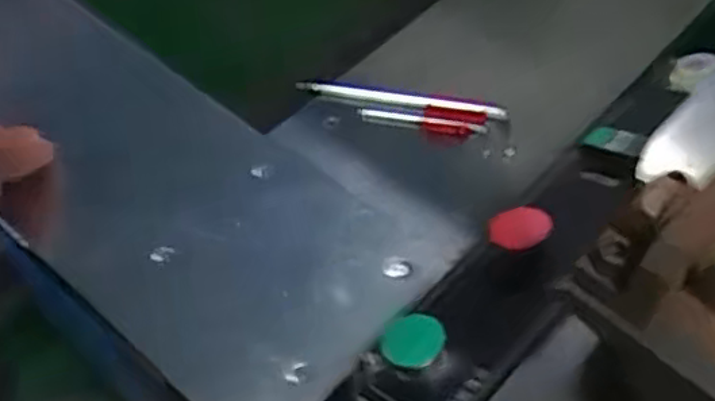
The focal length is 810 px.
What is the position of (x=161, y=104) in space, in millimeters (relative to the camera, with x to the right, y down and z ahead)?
(-196, -96, 809)

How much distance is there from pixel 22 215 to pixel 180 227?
0.163m

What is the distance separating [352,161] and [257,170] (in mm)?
91

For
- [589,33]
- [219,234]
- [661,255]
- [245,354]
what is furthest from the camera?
[589,33]

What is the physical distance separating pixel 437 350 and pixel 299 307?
229mm

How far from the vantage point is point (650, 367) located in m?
0.356

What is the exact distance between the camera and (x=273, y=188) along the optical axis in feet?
2.511

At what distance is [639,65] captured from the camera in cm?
86.8

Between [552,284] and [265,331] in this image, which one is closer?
[552,284]

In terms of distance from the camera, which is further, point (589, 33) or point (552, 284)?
point (589, 33)

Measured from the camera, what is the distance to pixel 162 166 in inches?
30.60

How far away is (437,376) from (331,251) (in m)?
0.216

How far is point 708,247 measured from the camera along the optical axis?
330mm

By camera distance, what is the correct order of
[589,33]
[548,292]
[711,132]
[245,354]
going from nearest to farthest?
[711,132]
[548,292]
[245,354]
[589,33]

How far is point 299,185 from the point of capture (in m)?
0.765

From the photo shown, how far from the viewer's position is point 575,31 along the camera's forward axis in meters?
0.943

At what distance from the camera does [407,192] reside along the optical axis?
74.5cm

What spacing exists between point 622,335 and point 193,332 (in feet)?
1.375

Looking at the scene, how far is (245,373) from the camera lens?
66.3 centimetres

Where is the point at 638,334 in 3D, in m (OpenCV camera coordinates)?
(0.119, 0.057, 0.346)

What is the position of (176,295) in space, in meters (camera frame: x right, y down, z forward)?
(-0.158, 0.083, 0.707)

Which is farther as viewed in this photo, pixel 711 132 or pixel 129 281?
pixel 129 281

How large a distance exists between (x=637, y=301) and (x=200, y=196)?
500mm
